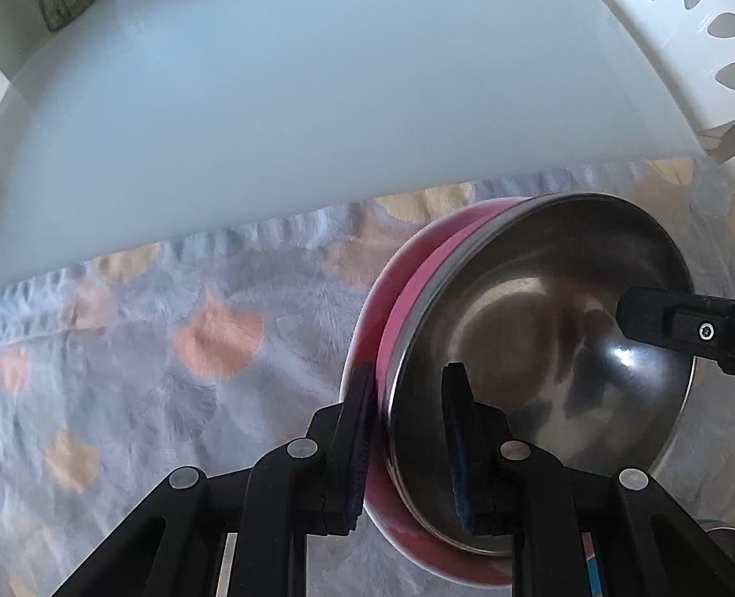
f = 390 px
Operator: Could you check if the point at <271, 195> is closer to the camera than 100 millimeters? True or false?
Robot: False
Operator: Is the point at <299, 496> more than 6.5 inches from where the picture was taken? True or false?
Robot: False
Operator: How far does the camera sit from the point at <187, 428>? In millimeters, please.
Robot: Approximately 182 millimeters
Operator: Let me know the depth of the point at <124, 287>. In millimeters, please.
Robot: Approximately 205 millimeters
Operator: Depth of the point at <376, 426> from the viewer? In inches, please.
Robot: Approximately 4.0 inches
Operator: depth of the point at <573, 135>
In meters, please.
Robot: Approximately 0.217 meters
